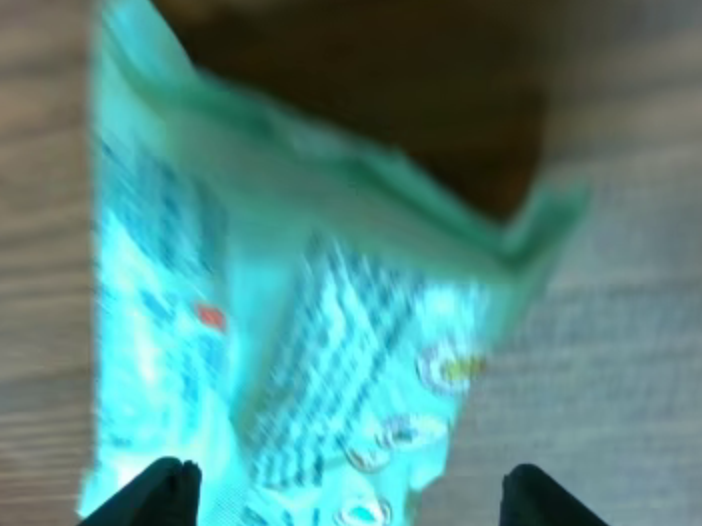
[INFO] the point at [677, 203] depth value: 11.1 centimeters
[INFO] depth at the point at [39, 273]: 14.0 centimeters
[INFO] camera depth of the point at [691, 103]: 10.2 centimeters
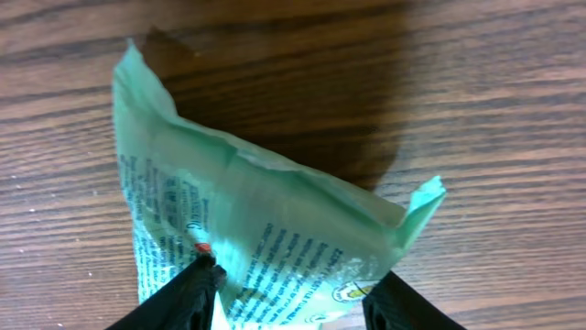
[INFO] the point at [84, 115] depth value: 8.2 centimeters
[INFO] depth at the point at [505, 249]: 10.5 centimeters
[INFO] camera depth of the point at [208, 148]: 7.5 centimeters
